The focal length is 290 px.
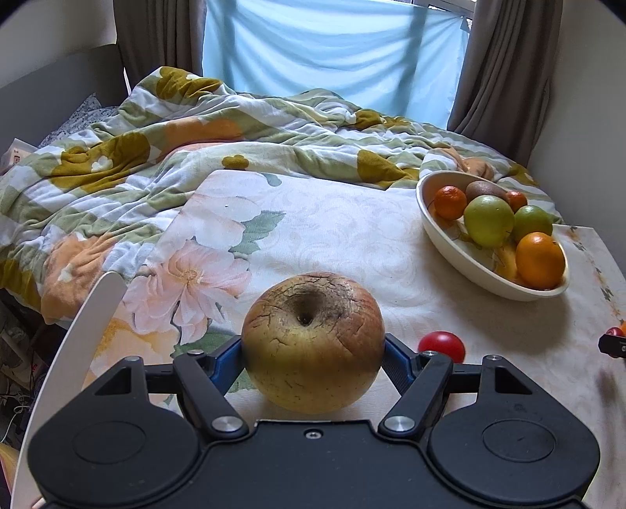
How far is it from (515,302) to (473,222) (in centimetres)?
8.6

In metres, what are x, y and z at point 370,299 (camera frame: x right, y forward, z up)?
(0.026, 0.130, -0.012)

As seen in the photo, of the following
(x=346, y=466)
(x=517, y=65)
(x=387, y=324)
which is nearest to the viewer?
(x=346, y=466)

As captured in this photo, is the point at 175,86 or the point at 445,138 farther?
the point at 445,138

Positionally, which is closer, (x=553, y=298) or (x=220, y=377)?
(x=220, y=377)

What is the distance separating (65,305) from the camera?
15.89 inches

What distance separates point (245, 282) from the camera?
0.215m

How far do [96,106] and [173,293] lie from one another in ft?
4.204

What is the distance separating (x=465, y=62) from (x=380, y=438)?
1.506 metres

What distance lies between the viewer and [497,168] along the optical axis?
0.838 m

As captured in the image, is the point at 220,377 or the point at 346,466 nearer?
the point at 346,466

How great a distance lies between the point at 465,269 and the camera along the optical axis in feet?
0.720

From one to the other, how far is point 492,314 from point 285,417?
0.187 meters

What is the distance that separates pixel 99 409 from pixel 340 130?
1.042m

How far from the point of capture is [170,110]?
30.08 inches

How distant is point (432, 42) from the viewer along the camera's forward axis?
0.986 m

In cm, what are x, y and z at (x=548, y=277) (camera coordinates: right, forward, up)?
(21.9, 20.7, -0.4)

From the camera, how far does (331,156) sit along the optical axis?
0.675 meters

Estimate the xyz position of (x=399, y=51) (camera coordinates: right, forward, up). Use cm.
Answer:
(41.1, 105.5, 106.2)

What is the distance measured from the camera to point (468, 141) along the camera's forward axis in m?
1.046

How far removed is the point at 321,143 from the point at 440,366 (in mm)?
754

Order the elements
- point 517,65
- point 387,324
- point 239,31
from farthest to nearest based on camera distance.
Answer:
point 239,31, point 517,65, point 387,324

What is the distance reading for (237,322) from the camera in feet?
0.628
